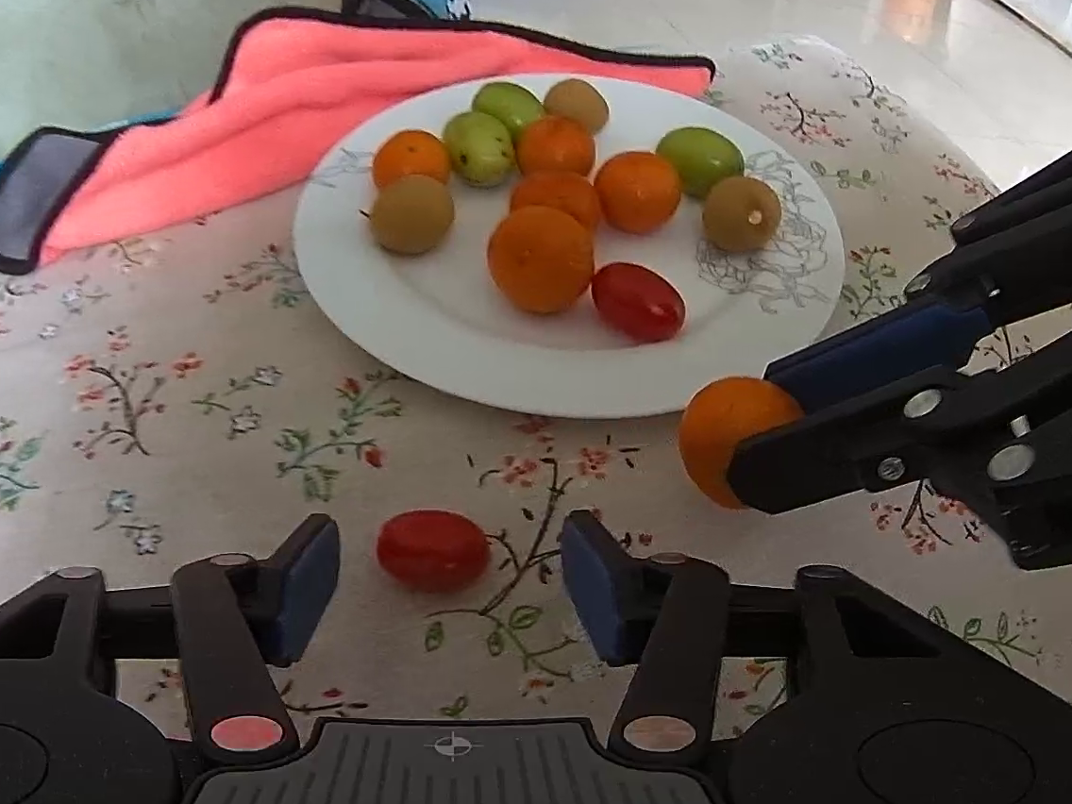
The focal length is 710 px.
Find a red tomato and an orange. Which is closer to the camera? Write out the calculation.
Red tomato: at (640, 305), depth ≈ 20.7 cm
Orange: at (728, 411), depth ≈ 15.2 cm
Compare the depths: 15.2 < 20.7
Answer: orange
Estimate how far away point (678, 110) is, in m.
0.30
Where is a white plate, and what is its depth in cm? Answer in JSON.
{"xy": [435, 317], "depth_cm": 22.1}
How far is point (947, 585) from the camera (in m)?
0.16
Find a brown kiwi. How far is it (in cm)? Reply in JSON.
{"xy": [739, 215], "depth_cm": 22.7}
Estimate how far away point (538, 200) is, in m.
0.23
